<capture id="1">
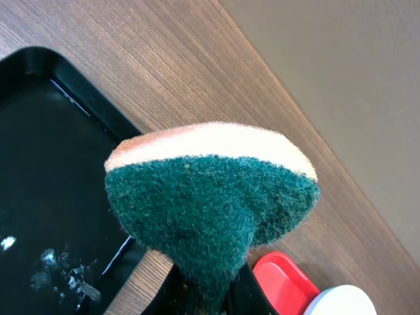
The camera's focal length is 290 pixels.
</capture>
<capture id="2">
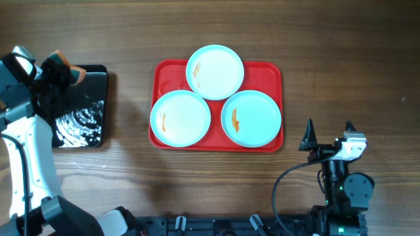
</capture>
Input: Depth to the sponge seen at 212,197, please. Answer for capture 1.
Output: Approx. 2.6 inches
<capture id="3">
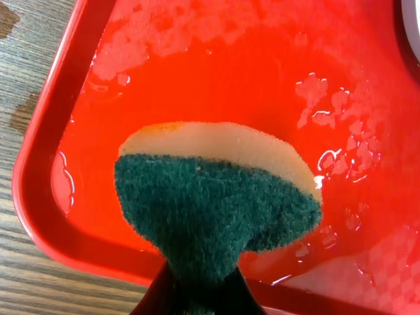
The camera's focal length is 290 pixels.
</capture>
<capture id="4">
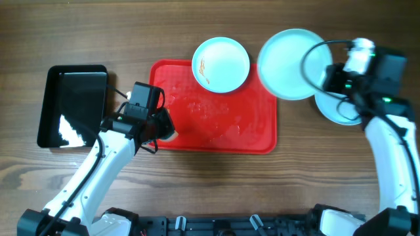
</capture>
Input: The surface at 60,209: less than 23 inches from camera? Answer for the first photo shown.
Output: Yes
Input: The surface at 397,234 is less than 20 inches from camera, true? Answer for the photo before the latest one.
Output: Yes
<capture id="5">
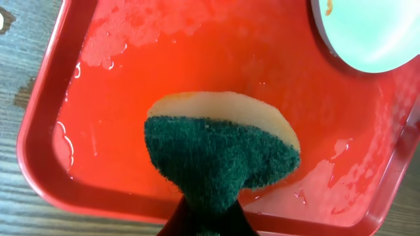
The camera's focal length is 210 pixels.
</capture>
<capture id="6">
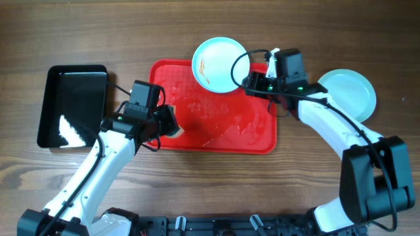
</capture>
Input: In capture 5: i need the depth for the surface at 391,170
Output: Approx. 11.5 inches
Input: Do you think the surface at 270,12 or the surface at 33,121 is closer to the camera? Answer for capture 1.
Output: The surface at 33,121
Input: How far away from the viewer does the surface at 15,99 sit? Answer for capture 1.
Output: Approx. 9.9 inches
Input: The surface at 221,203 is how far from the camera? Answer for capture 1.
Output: Approx. 2.6 inches
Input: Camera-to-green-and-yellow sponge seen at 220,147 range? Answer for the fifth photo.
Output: Approx. 2.7 inches
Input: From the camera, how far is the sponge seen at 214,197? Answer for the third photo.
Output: Approx. 2.7 inches
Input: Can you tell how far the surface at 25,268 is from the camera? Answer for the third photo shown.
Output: Approx. 6.2 inches
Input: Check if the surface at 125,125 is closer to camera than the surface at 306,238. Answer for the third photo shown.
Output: Yes
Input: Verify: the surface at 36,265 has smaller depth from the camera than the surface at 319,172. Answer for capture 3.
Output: Yes
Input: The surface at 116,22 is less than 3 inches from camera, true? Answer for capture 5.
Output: No
